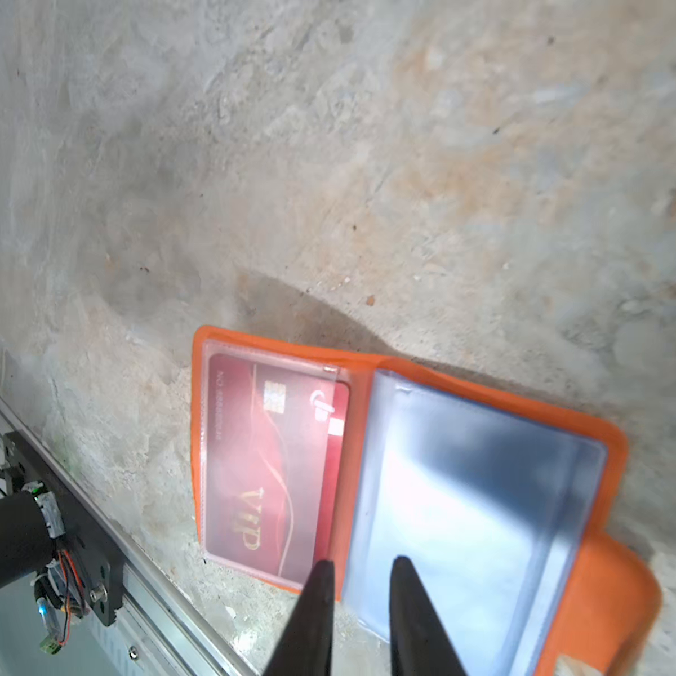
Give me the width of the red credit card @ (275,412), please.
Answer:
About 53 mm
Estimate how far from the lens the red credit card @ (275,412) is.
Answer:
About 139 mm
